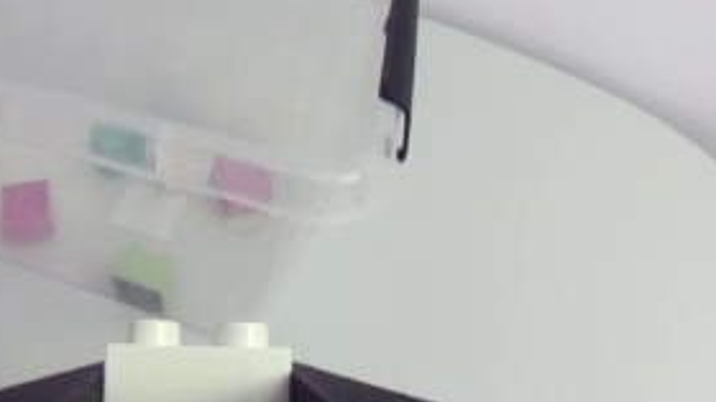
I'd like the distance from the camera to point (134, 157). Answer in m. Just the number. 0.171
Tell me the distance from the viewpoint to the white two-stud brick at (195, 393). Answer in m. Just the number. 0.089
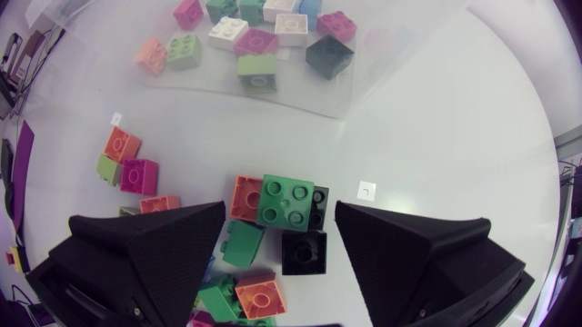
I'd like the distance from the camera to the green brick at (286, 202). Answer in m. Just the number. 0.122
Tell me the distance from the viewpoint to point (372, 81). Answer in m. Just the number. 0.102
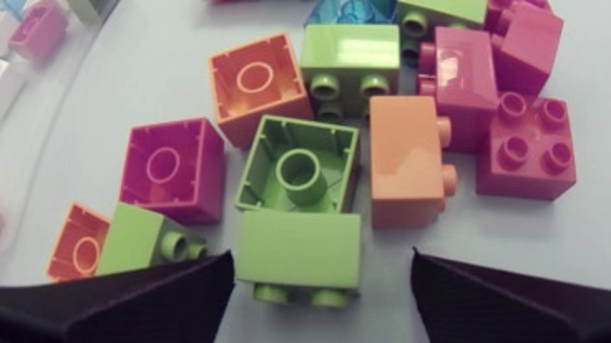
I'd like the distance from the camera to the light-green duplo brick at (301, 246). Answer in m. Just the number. 0.094
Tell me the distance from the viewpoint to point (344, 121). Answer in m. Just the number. 0.137
